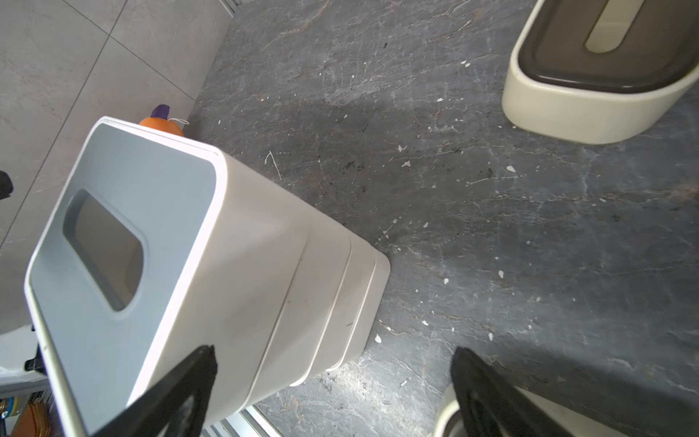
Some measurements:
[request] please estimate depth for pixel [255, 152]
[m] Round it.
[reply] 0.47 metres
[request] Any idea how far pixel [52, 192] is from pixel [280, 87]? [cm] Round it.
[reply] 54 centimetres
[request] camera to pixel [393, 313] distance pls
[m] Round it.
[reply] 0.28 metres
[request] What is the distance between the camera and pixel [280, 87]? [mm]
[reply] 484 millimetres
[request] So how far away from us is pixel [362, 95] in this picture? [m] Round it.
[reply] 0.38 metres
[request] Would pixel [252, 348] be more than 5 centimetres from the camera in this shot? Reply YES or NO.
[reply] YES
